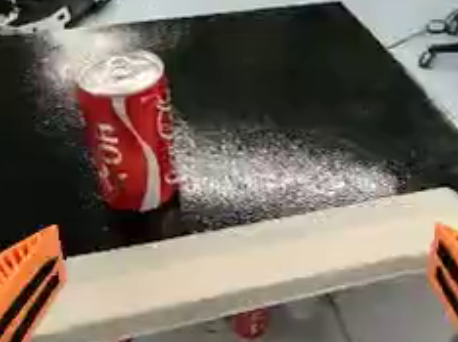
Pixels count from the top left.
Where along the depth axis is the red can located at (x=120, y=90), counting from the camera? 28 centimeters
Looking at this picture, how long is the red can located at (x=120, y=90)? 11 centimeters
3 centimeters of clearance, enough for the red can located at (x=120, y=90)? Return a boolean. False
